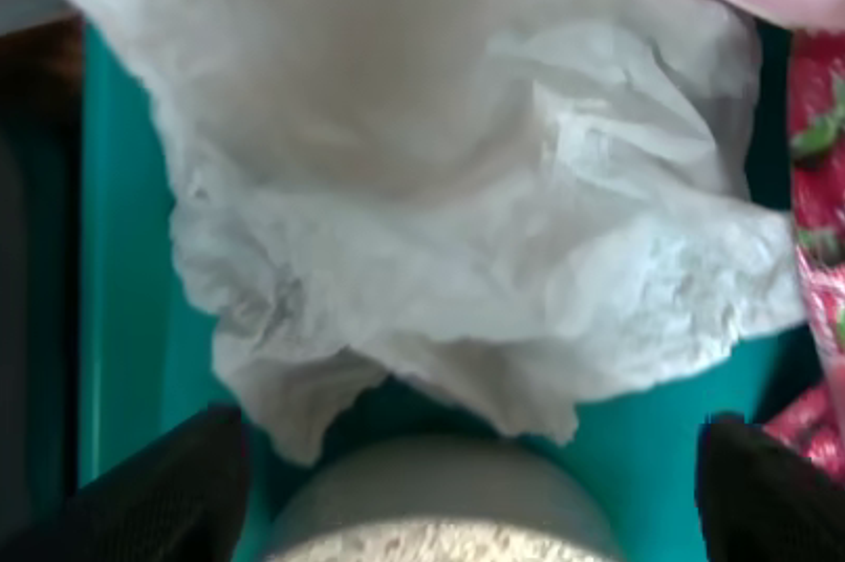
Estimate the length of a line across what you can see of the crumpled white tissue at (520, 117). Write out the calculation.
True span: about 12.7 cm
Edge pixels: (168, 170), (757, 82)
Span in the image = sqrt((757 - 168)^2 + (170 - 82)^2) = 596 px
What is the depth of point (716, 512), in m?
0.090
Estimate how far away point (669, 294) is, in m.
0.144
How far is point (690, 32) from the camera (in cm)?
13.2
